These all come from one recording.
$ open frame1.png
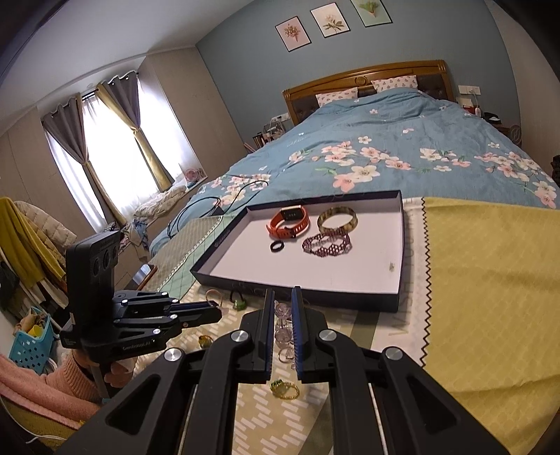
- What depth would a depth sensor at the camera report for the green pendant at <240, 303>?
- ~266 mm
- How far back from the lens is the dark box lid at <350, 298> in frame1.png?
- ~192 mm
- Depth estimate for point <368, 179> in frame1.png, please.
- ~537 mm
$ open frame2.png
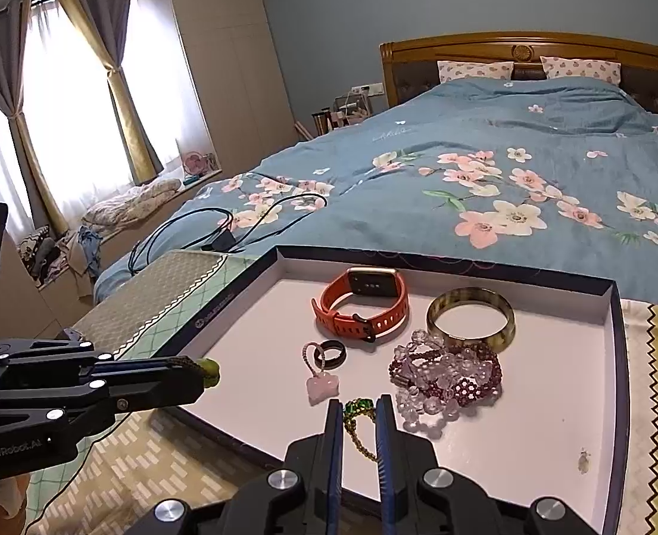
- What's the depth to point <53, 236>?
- ~1827 mm
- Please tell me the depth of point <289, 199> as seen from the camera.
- ~940 mm
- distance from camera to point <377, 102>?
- ~2421 mm
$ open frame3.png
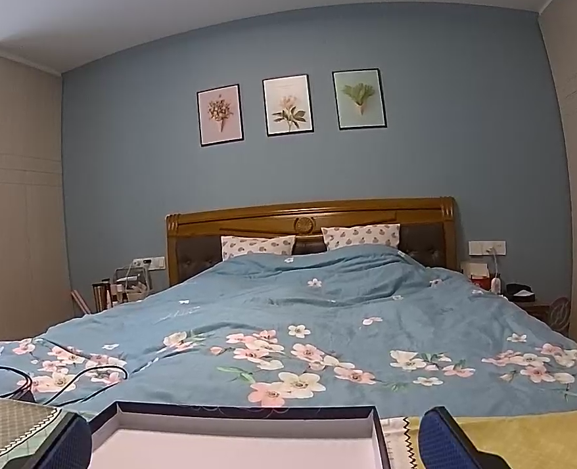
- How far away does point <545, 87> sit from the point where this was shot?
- ~2233 mm
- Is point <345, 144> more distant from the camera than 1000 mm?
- yes
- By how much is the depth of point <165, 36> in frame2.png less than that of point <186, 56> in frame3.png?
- 624 mm
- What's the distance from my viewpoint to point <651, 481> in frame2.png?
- ~105 mm
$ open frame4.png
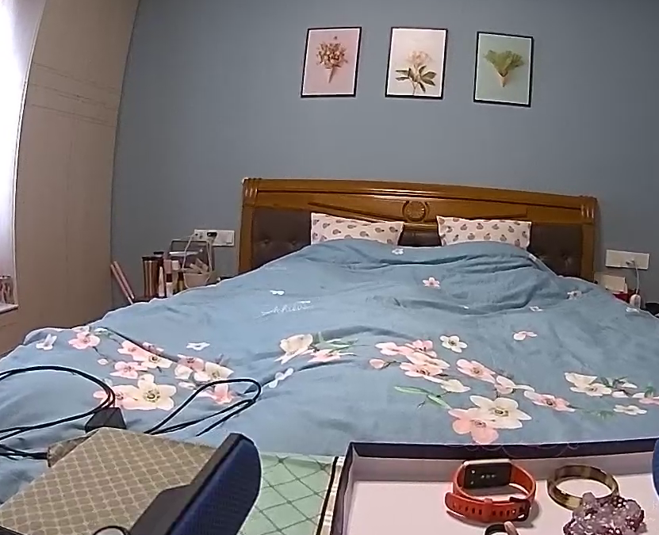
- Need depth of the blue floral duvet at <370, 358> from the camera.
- ~831 mm
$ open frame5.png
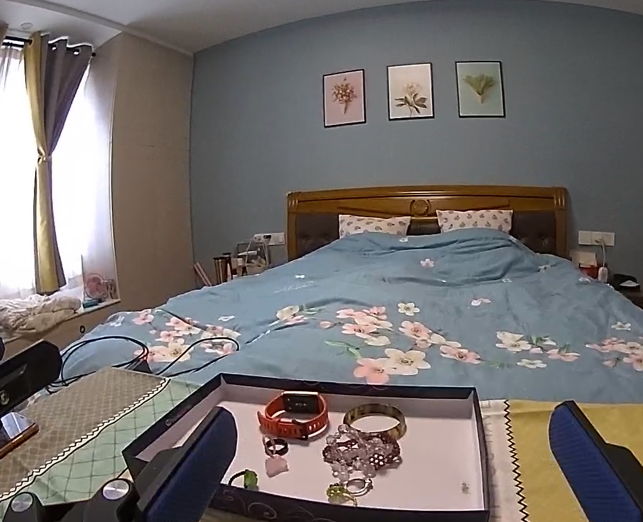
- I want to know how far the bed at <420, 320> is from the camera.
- ~957 mm
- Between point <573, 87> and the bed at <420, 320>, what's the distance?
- ~2103 mm
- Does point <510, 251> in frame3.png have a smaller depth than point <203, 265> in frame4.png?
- yes
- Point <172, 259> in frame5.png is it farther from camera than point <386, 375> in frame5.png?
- yes
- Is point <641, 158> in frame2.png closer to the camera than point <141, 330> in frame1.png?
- no
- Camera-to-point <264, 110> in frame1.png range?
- ~2395 mm
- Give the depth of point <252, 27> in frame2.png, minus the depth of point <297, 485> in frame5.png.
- 2139 mm
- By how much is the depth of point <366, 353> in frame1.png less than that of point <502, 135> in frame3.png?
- 2233 mm
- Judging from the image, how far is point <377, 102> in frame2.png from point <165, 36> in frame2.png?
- ~1623 mm
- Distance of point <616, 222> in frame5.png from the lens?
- ~1920 mm
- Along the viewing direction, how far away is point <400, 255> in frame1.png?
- ~229 mm
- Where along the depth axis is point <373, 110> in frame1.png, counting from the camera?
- ~1365 mm
